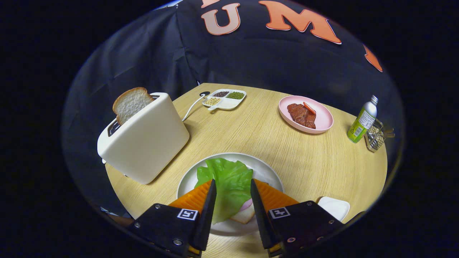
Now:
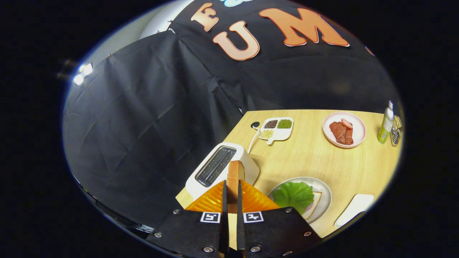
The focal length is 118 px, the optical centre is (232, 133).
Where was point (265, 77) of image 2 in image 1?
[232, 53]
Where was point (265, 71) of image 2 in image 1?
[235, 46]
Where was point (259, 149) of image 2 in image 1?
[199, 115]
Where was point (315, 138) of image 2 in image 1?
[267, 115]
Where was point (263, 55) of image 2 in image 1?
[240, 32]
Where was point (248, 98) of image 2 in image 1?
[210, 74]
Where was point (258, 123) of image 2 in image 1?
[208, 92]
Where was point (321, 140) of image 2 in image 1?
[275, 117]
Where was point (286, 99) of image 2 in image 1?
[248, 78]
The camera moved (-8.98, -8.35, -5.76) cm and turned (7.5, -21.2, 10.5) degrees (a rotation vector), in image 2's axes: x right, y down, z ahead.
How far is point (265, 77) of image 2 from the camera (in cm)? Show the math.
Same point in image 1: (232, 53)
Lens distortion: too large to triangulate
Depth: about 67.6 cm
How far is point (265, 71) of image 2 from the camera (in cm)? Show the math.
Same point in image 1: (235, 46)
Lens distortion: too large to triangulate
Depth: about 62.5 cm
